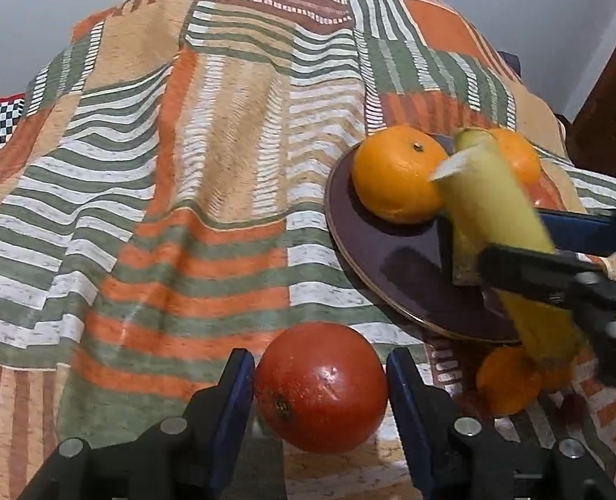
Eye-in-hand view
(1) Give me the range from the camera to point <60, 155>. I need it in mm. Return JSON.
Solution: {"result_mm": 229}
(2) Give me the range from the camera to point <463, 262>. I need it in mm. Return JSON.
Solution: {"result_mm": 193}
(3) Give me the range from the camera to point <541, 110>. I need it in mm. Return JSON.
Solution: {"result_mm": 416}
